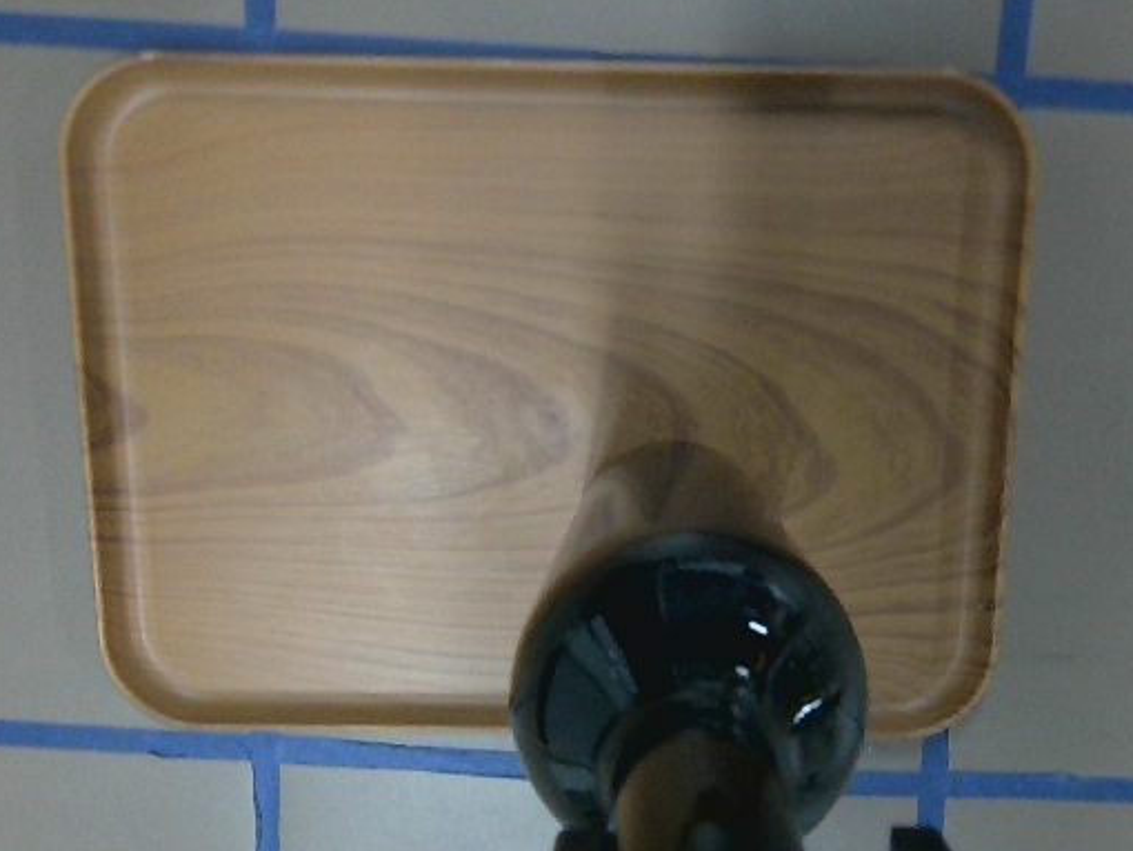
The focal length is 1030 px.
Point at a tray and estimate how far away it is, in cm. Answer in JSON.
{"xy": [387, 294], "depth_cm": 34.1}
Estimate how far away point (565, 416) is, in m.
0.349
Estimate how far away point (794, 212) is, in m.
0.337
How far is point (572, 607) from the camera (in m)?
0.187
